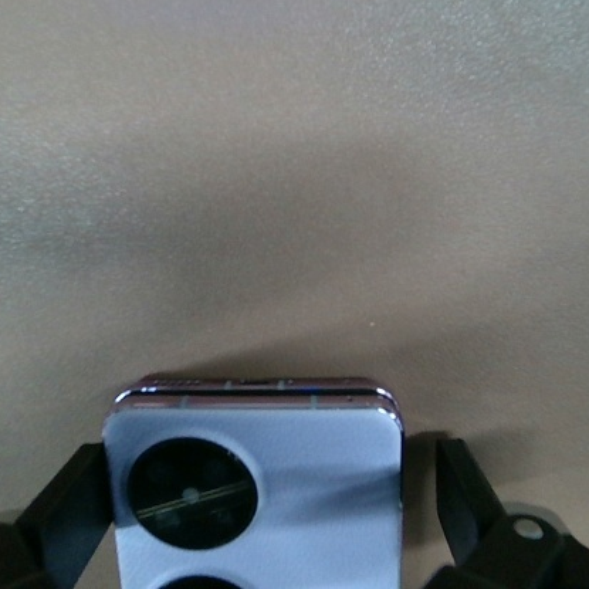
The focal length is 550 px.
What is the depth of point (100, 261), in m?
0.138
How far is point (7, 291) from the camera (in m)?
0.141
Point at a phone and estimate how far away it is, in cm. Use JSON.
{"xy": [253, 483], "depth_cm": 13.2}
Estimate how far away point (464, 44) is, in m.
0.123
